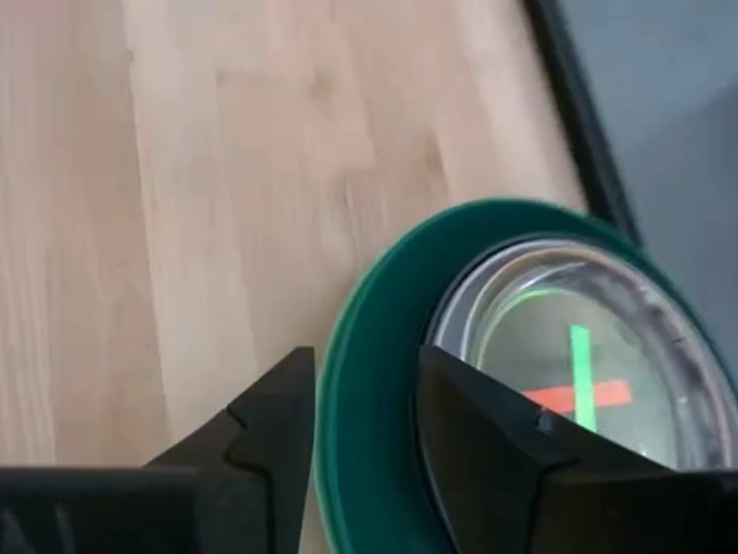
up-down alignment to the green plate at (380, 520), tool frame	down: 9.9 cm
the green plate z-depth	19.1 cm
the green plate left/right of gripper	right
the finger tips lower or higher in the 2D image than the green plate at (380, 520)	higher
